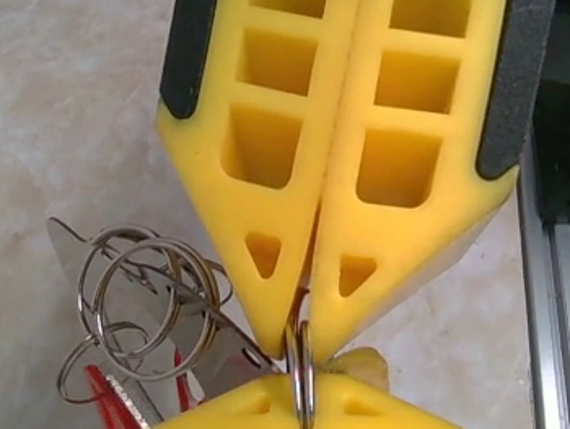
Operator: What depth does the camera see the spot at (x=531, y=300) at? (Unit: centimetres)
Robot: 39.3 centimetres
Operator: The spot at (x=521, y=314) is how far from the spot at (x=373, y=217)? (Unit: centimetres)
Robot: 33.2 centimetres
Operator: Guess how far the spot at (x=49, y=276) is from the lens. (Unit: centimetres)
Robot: 45.4 centimetres
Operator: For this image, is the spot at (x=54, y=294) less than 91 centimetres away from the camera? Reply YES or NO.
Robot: YES
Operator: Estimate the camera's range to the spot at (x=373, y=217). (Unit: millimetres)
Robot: 88 millimetres
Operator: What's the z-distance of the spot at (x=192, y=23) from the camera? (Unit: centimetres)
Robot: 9.0 centimetres
